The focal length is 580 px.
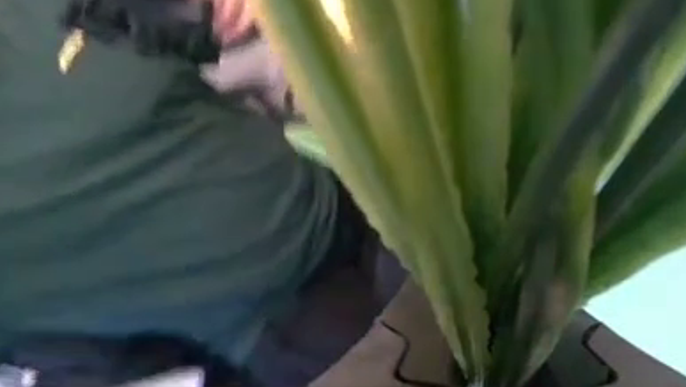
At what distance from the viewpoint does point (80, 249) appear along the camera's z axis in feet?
2.485

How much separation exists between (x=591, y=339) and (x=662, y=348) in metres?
0.308

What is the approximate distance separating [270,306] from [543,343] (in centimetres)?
81.4

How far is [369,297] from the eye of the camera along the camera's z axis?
87.5 cm

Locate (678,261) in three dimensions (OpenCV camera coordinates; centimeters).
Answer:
(20.6, 4.2, 33.1)

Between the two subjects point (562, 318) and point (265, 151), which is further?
point (265, 151)

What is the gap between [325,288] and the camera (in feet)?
2.845

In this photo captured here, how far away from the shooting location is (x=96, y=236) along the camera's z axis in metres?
0.760

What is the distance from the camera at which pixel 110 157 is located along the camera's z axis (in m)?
0.763

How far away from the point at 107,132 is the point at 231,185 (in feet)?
0.557

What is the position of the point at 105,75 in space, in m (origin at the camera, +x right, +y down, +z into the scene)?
(-0.298, -0.151, 0.770)

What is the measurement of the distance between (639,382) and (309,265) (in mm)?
837

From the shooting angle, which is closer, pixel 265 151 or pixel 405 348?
pixel 405 348

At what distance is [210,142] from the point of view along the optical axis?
2.726 feet

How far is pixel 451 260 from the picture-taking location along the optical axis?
0.257 ft

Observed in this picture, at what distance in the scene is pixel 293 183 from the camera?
88.3 cm

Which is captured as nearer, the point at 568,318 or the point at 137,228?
the point at 568,318
